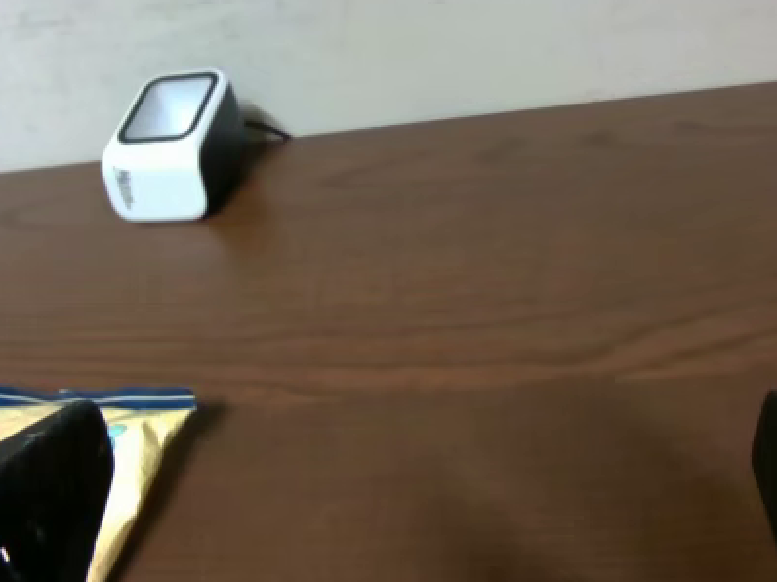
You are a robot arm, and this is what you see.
**Question:** How far off are the gripper fingertips from the yellow snack packet at pixel [147, 413]? A rough figure will do. Answer in a sentence.
**Answer:** Distance is 25 cm.

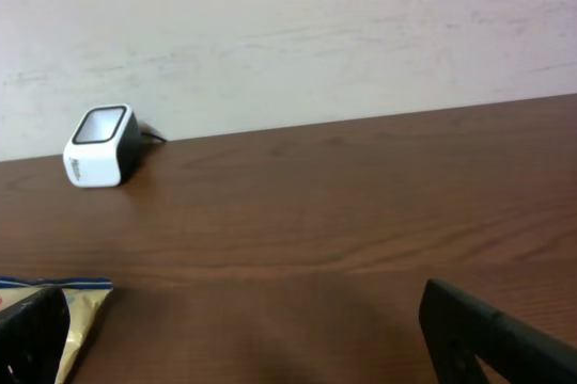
**Question:** How far off are the gripper fingertips from the yellow snack packet at pixel [86, 289]? A rough figure will do. Answer in a sentence.
**Answer:** Distance is 26 cm.

